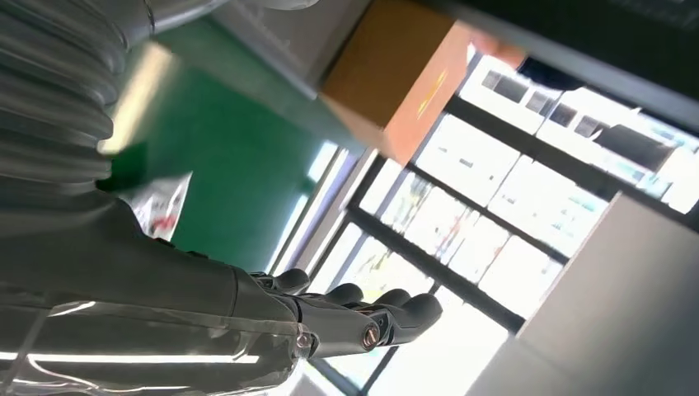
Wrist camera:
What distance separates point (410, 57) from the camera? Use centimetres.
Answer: 41.0 centimetres.
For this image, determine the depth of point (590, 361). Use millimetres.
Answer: 1749 millimetres.
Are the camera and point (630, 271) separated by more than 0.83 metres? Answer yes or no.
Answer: Yes.
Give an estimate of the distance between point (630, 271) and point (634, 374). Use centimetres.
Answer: 49.2 centimetres.
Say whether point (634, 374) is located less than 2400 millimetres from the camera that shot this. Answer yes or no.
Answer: Yes.
